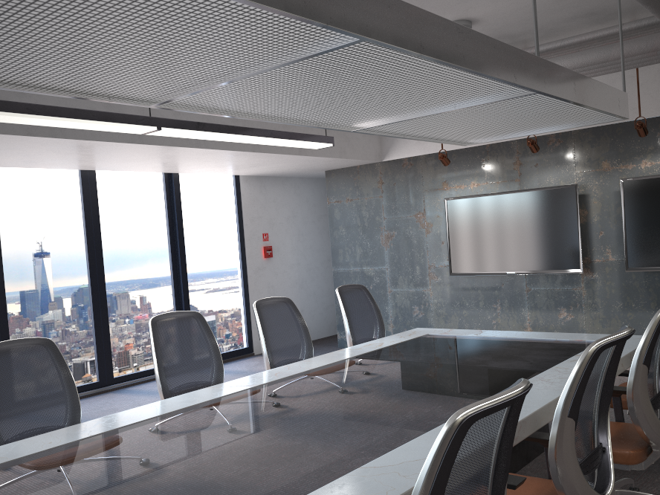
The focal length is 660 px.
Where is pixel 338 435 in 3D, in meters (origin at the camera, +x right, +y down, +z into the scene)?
(0.04, 0.79, 2.74)

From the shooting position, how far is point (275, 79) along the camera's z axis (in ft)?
9.91

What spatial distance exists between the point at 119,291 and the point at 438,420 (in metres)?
5.84

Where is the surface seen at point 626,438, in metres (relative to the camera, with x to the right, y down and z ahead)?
(1.50, 0.97, 3.31)

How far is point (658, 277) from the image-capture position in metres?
6.68

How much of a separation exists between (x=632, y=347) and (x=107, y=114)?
3.75 m

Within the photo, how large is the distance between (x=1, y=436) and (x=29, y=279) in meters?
4.19

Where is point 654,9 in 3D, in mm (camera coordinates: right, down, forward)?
(1951, -1432, 3992)

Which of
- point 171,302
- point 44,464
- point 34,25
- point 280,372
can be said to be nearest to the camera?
point 34,25

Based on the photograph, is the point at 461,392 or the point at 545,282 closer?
the point at 461,392

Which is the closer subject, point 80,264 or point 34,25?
point 34,25

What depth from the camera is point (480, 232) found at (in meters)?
7.78

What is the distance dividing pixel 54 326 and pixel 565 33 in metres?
6.09

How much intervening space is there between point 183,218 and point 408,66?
6.05 meters

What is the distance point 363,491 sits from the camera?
211 centimetres

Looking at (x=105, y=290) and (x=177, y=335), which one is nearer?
(x=177, y=335)

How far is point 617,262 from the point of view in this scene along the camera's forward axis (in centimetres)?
693

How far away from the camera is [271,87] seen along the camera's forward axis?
10.4ft

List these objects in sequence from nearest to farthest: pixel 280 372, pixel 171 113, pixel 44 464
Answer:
pixel 44 464 → pixel 280 372 → pixel 171 113

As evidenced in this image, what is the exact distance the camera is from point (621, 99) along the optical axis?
4825 millimetres

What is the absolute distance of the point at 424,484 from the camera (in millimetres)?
1552

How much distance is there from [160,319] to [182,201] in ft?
14.8

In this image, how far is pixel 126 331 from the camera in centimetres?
791
